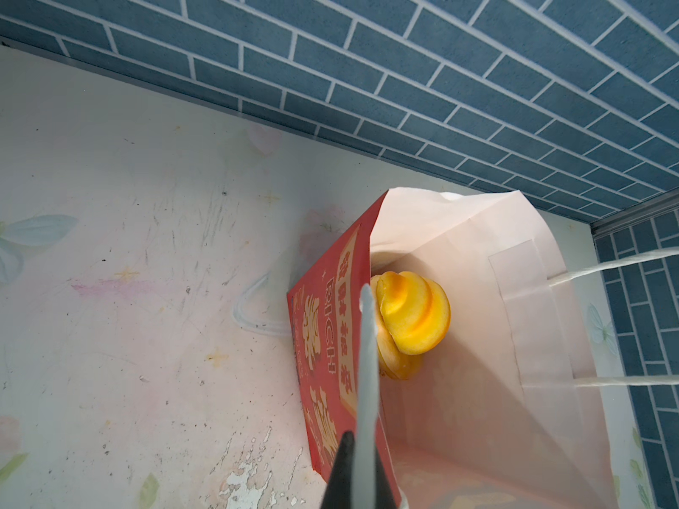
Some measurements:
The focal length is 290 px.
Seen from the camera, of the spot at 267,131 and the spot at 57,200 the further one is the spot at 267,131.
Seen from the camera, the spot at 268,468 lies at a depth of 324 mm.
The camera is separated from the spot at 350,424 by 150 mm.
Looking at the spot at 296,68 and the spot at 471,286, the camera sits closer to the spot at 471,286.
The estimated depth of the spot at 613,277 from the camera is 695 mm.
